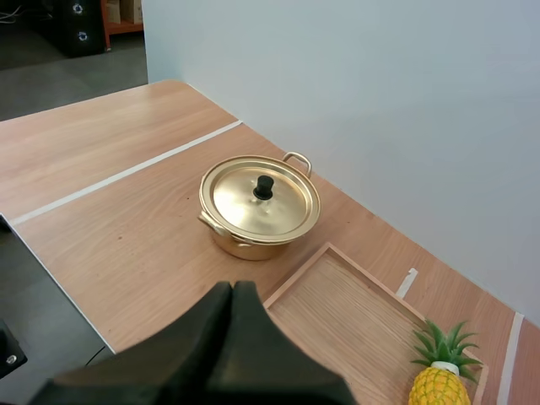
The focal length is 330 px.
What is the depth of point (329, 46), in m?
0.508
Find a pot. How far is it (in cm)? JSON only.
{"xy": [259, 202], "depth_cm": 44.9}
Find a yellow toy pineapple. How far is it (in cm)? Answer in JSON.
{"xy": [437, 386], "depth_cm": 34.0}
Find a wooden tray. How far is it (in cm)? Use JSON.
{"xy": [342, 316], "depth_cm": 43.2}
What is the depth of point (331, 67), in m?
0.522
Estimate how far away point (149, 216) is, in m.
0.484
